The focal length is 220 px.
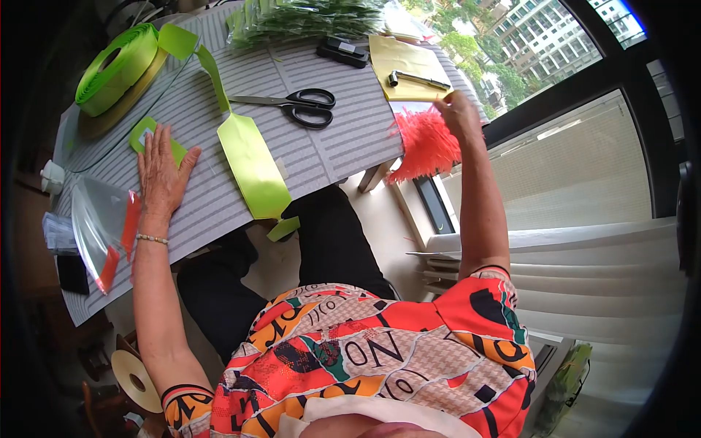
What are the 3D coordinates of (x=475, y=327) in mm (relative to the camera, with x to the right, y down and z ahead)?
(133, 118, 197)

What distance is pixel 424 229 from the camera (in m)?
1.19

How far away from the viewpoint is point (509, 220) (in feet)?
19.08

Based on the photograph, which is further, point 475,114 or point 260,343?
point 475,114

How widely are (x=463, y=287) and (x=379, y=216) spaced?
3.144ft

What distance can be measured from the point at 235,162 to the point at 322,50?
0.30 m

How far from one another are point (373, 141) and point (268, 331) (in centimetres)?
35.8

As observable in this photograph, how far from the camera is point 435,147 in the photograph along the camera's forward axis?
40.5cm

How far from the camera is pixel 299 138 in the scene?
0.33 meters

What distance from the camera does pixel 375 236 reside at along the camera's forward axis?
46.79 inches

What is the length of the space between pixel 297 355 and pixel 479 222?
0.31m

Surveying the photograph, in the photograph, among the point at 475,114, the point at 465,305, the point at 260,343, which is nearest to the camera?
the point at 465,305

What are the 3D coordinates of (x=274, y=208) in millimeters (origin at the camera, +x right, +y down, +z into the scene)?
(-118, -17, 320)

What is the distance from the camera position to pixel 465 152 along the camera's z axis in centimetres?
31.1

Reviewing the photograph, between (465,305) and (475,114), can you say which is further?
(475,114)

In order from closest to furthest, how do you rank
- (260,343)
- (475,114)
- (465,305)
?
(465,305) → (260,343) → (475,114)

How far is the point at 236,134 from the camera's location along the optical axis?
0.29 metres

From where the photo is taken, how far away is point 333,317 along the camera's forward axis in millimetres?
303

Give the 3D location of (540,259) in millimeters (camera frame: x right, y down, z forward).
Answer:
(518, 113, 454)

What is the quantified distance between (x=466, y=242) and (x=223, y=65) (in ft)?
1.84

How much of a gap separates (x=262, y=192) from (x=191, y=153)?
132 millimetres

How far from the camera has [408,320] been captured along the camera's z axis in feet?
0.81

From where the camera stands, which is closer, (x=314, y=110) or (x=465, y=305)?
(x=465, y=305)
